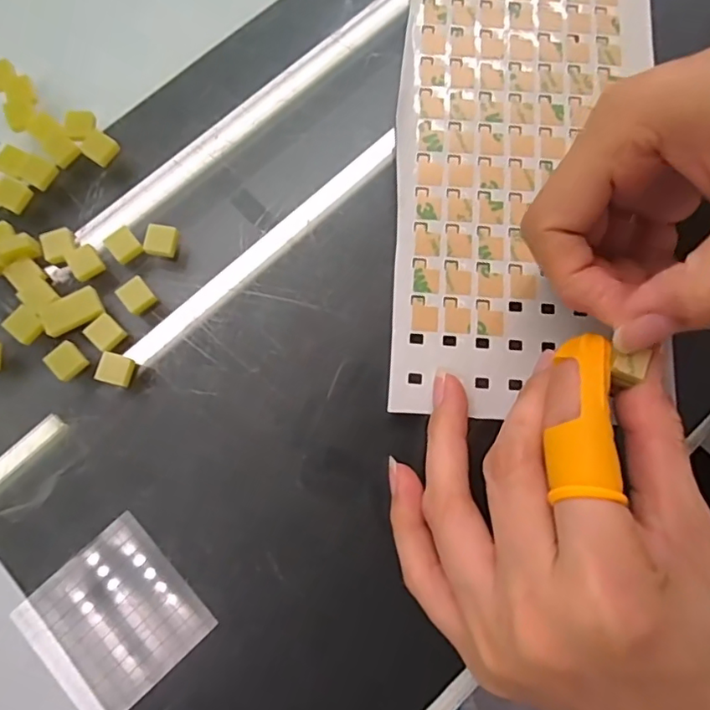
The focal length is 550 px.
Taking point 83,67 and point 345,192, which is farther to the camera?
point 83,67

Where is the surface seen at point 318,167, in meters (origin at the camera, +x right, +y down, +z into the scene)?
(-0.068, -0.347, 1.013)

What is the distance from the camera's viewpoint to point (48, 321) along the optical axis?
0.634 ft

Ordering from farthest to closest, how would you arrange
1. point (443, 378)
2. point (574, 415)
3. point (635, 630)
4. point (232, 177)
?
1. point (232, 177)
2. point (443, 378)
3. point (574, 415)
4. point (635, 630)

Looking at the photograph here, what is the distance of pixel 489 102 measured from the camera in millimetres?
221

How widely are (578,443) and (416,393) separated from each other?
6.1 centimetres

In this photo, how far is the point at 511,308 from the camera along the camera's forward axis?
20.5cm

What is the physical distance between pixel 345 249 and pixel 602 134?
2.379 ft

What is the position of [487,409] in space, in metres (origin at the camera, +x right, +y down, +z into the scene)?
(0.047, 0.019, 0.197)

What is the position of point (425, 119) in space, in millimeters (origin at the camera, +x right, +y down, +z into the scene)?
(28, -95, 219)

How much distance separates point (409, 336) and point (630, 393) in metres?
0.07

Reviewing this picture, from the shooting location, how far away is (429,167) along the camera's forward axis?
0.21 meters

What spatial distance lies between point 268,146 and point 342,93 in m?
0.16

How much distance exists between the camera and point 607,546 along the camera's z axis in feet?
0.45

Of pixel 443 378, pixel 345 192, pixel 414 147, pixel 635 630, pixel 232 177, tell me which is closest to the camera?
pixel 635 630

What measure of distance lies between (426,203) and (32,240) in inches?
5.77

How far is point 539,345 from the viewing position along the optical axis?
20.2 centimetres

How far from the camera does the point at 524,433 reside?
165mm

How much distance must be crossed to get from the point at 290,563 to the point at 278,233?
575 millimetres

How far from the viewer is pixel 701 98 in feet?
0.47

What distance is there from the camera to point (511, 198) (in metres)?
0.21

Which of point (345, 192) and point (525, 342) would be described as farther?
point (345, 192)

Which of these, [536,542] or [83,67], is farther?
[83,67]
